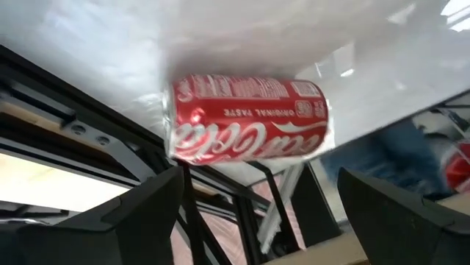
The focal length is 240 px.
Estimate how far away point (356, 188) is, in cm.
9.0
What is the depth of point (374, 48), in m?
0.215
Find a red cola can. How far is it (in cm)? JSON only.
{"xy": [250, 129], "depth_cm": 16.3}
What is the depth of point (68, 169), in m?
0.215
